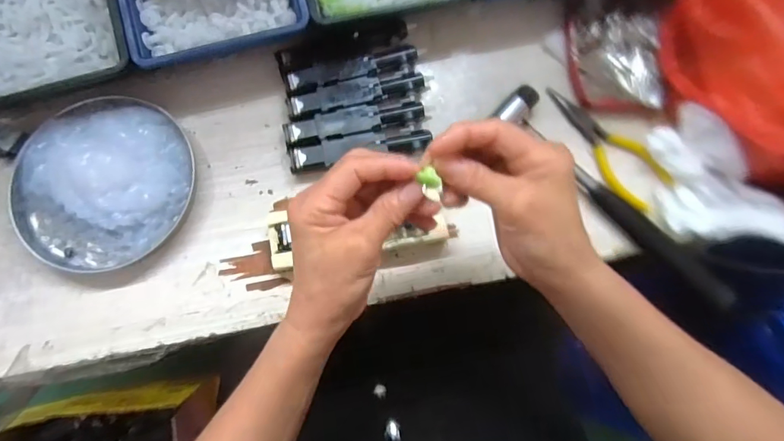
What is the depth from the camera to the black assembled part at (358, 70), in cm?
42.0
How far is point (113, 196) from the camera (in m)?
0.369
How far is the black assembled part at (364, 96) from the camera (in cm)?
41.3
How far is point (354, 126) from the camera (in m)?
0.395
